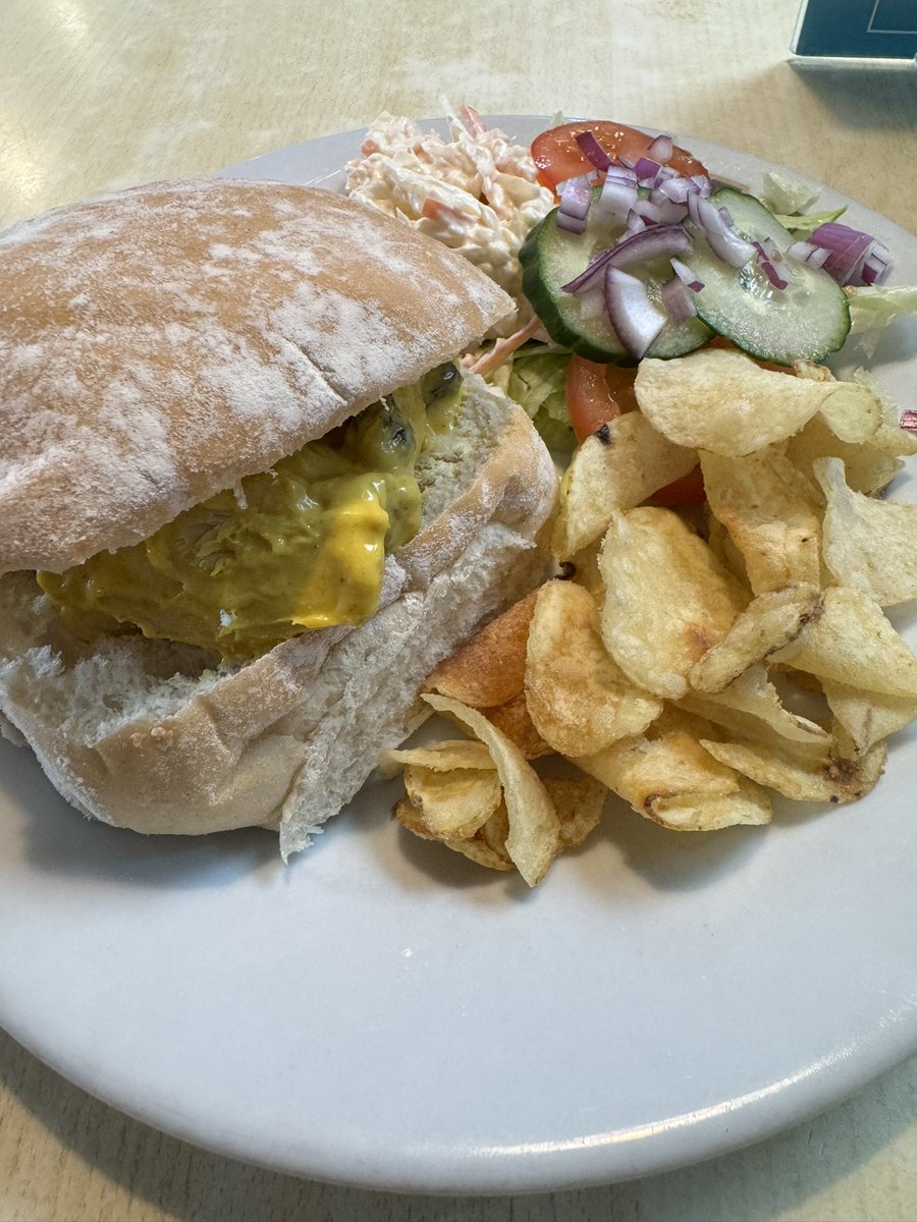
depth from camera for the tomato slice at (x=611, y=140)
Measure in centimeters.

35.9

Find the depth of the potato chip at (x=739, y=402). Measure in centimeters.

25.7

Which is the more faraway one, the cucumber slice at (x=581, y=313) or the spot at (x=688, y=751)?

cucumber slice at (x=581, y=313)

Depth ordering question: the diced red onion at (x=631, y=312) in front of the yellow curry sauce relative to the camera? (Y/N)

N.

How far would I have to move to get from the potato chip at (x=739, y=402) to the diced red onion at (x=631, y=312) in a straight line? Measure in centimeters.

5.0

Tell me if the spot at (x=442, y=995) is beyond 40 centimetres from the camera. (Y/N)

N.

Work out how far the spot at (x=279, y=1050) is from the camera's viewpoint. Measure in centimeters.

21.4

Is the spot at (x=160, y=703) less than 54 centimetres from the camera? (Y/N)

Y.

